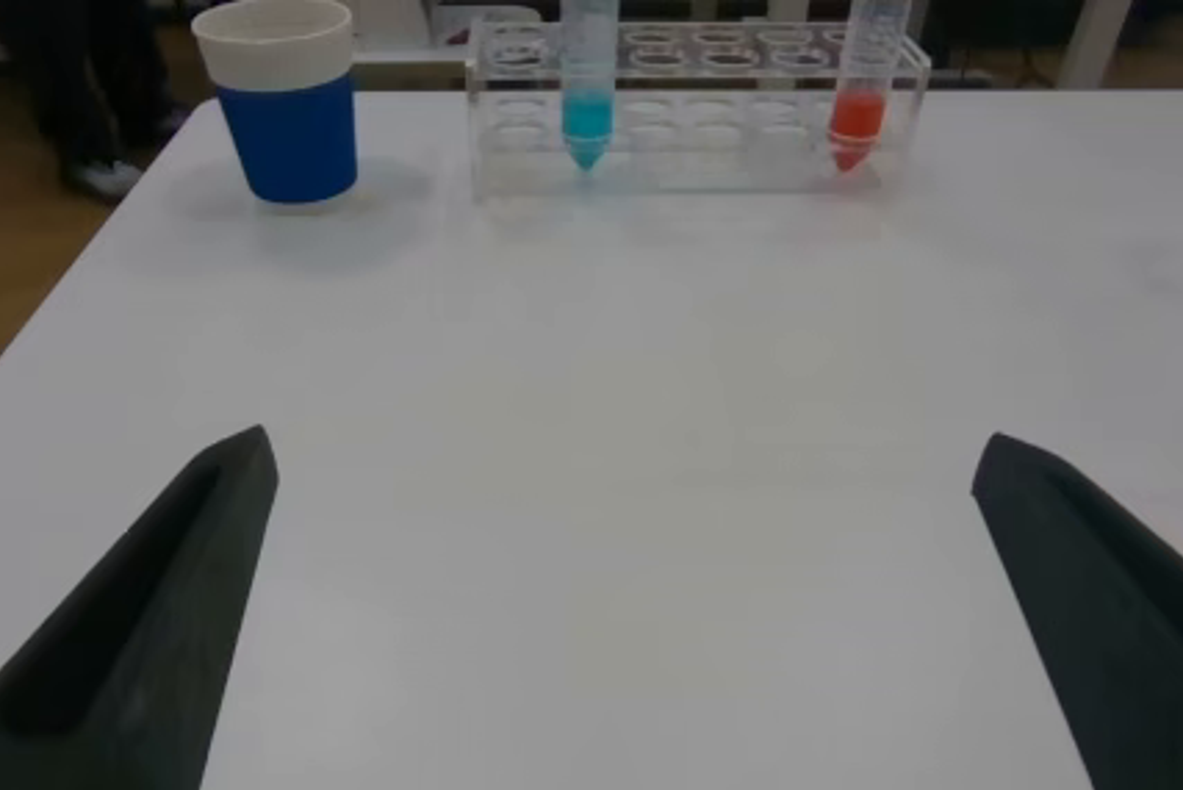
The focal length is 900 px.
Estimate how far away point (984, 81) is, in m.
2.679
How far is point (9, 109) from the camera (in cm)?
254.0
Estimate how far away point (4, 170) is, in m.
2.242
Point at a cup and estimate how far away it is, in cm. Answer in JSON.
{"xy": [278, 42], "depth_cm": 41.2}
